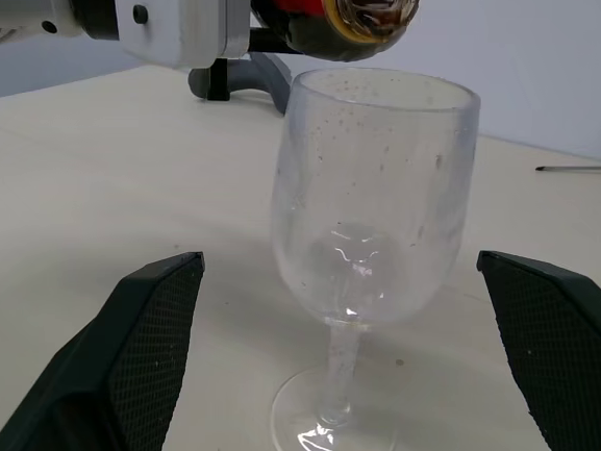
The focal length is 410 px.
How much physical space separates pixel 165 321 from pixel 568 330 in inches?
2.83

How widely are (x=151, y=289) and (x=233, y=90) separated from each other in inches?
24.94

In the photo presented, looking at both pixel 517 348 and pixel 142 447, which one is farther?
pixel 517 348

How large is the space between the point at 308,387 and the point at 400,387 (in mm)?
53

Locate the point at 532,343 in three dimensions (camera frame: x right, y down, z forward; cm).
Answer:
(4.6, 2.3, 8.1)

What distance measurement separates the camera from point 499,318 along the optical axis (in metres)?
0.096

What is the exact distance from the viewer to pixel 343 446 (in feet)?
0.687

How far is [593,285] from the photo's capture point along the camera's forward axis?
0.076m

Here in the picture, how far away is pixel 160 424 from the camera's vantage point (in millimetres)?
74

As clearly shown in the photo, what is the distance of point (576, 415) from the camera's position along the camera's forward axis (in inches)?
2.66

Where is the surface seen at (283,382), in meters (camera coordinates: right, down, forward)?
(-0.010, 0.091, 0.237)

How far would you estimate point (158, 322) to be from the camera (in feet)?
0.241

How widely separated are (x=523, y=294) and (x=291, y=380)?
0.179 meters

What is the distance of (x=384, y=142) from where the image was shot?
13.2 centimetres

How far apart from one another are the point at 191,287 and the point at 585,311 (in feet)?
0.255

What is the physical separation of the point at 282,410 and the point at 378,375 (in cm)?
6.0

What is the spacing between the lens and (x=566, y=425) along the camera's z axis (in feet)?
0.230

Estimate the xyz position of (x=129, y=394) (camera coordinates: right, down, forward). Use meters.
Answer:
(-0.026, 0.026, 0.062)

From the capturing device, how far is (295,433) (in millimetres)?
213
